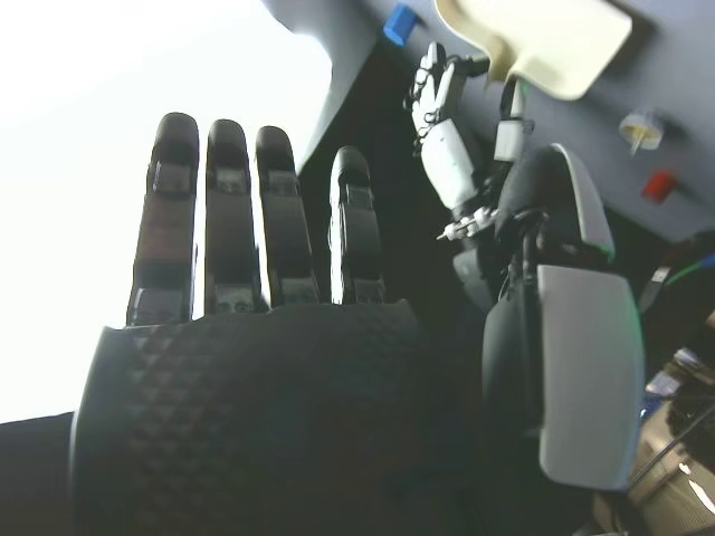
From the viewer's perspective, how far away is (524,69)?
404 millimetres

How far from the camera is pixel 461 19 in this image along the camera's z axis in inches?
15.55

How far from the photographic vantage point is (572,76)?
37.3 centimetres

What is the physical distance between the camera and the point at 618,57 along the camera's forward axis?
333mm

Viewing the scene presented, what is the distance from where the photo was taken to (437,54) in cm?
40.2

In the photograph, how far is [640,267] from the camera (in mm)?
675

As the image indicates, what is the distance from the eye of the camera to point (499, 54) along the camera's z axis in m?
0.400

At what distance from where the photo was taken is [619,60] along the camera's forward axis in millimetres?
335
